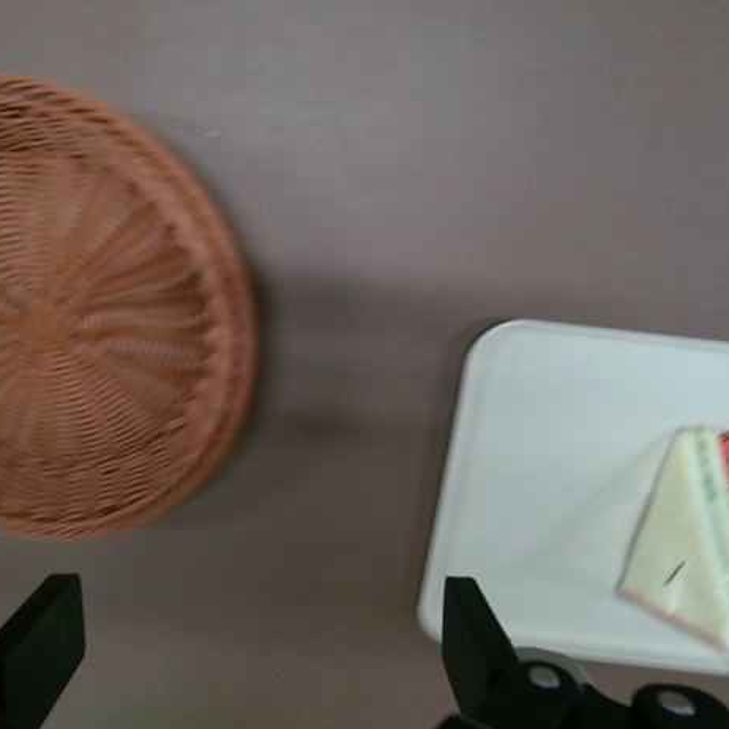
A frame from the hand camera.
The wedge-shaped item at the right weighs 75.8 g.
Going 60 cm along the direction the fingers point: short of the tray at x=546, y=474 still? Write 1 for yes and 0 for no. 0
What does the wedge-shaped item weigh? 75.8 g
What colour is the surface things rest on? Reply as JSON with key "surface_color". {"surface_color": "greyish brown"}
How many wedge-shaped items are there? There is one wedge-shaped item.
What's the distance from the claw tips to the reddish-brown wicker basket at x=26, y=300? 33.3 cm
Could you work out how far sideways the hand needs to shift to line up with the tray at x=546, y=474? Right: 18.5 cm
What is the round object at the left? A woven wicker basket
